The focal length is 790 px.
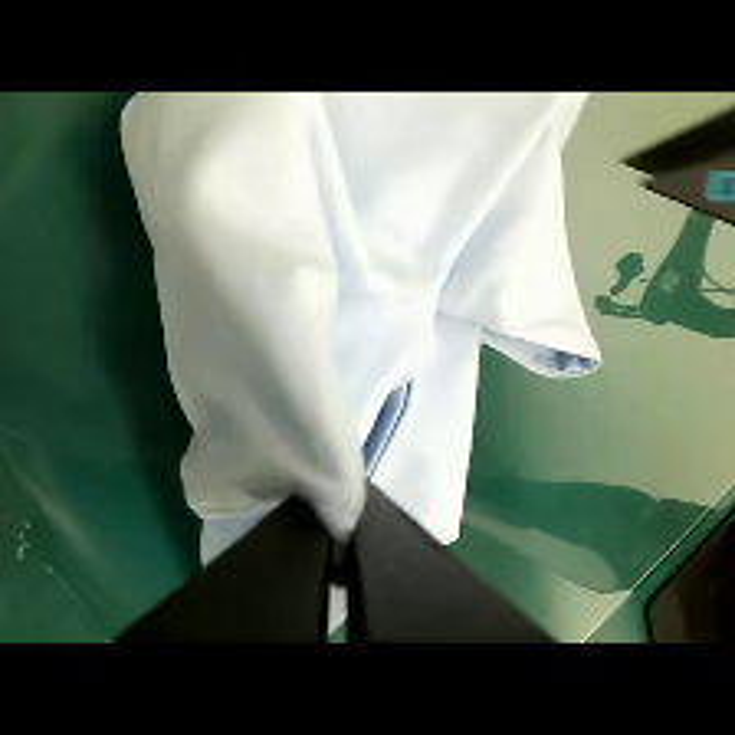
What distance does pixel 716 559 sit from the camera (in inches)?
24.75

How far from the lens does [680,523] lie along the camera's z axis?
1.912ft

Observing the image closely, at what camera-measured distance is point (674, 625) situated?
1.918 ft

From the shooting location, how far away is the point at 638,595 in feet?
1.798

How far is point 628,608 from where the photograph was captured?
540 millimetres

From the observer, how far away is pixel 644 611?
0.558 metres

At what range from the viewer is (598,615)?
0.516 metres

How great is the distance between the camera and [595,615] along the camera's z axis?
0.514m
